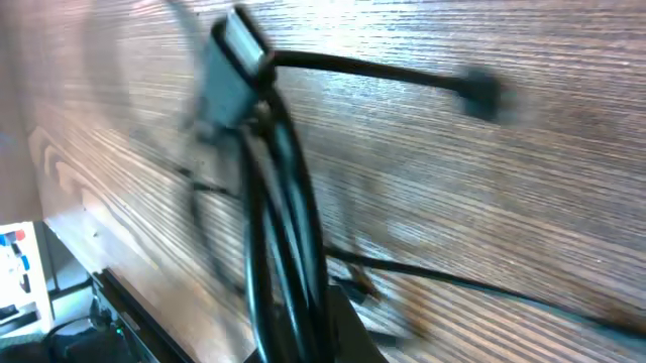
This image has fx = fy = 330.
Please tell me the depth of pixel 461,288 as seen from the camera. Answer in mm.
Approximately 149 millimeters.
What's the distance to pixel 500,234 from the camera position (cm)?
Close to 13.4 centimeters.
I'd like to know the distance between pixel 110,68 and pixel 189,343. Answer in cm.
approx 31.1 centimeters
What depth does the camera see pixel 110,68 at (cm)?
The camera is 34.8 centimeters from pixel 110,68.
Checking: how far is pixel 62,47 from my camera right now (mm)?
That's 436 millimeters.
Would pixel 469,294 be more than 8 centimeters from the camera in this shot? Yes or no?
Yes
